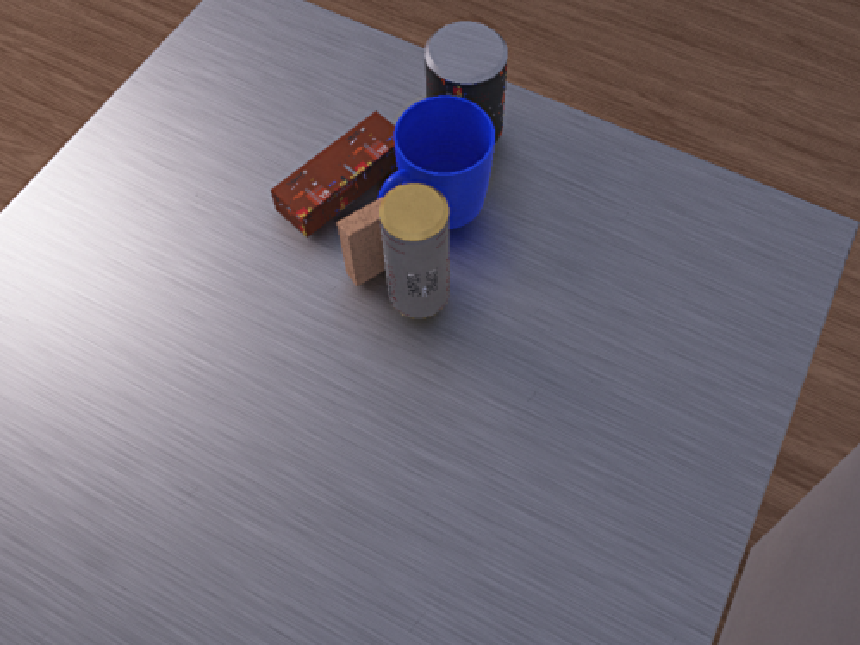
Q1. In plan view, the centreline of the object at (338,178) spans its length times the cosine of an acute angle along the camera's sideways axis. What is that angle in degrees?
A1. 45 deg

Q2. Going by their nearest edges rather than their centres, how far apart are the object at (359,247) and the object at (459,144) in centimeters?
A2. 0.6 centimeters

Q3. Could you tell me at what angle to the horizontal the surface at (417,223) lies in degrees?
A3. 1 deg

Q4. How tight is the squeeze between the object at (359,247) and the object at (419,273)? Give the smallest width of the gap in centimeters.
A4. 1.0 centimeters

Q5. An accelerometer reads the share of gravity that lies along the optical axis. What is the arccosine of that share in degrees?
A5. 27 deg

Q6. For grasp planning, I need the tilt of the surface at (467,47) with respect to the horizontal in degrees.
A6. 0 deg

